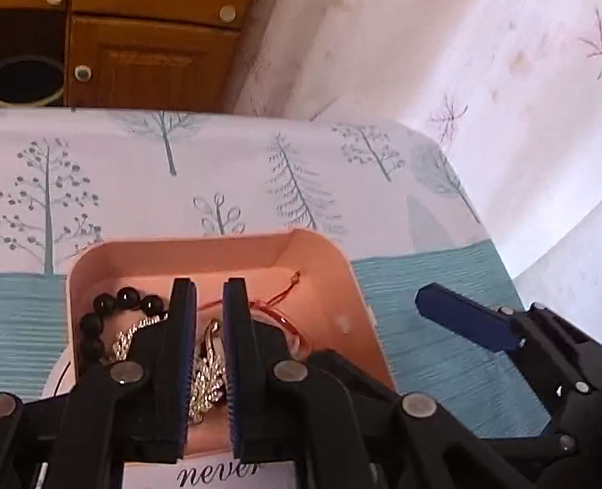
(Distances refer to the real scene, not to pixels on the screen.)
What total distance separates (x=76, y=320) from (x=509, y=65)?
45.9 cm

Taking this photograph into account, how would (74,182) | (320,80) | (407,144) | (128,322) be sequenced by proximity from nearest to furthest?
(128,322) < (74,182) < (407,144) < (320,80)

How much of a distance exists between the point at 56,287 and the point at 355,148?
0.33m

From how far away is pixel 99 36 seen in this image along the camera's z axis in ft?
2.09

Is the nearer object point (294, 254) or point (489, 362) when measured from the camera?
point (294, 254)

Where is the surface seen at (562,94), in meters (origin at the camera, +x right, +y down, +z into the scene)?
(0.266, -0.128, 0.334)

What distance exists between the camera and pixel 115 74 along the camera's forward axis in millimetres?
721

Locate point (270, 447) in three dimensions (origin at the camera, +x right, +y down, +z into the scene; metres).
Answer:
(-0.004, 0.038, 0.072)

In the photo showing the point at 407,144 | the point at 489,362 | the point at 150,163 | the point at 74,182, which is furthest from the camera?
the point at 407,144

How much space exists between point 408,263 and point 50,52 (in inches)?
34.31

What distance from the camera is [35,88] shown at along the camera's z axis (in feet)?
2.60

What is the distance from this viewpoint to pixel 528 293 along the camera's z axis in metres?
0.41

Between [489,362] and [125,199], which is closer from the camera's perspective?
[125,199]

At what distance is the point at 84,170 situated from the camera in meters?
0.29

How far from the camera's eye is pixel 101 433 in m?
0.06

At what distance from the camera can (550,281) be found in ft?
1.24

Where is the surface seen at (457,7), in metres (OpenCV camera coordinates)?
(0.214, -0.282, 0.445)

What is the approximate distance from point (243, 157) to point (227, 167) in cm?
2.3

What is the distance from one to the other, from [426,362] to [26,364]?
0.953ft

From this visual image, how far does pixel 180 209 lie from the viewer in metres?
0.31

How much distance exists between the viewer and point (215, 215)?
0.32 m

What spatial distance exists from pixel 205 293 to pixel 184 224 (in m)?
0.06

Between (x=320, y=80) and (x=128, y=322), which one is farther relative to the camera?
(x=320, y=80)
